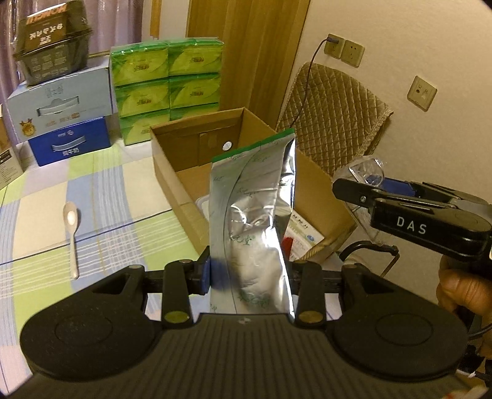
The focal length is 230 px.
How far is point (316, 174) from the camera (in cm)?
37.1
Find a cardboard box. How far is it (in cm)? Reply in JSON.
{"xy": [185, 146], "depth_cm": 45.5}
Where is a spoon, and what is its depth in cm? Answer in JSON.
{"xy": [70, 215], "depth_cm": 35.2}
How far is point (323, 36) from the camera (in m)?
0.709
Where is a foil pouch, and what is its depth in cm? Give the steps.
Location: (251, 180)
Edges: (209, 221), (288, 222)
Span in pixels = sqrt((288 - 209)^2 + (222 - 221)^2) = 79 px
True span ≈ 4.1 cm
Distance = focal length * true span / span in pixels = 230 * 4.1 / 79 = 11.9 cm
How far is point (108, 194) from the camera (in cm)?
41.8
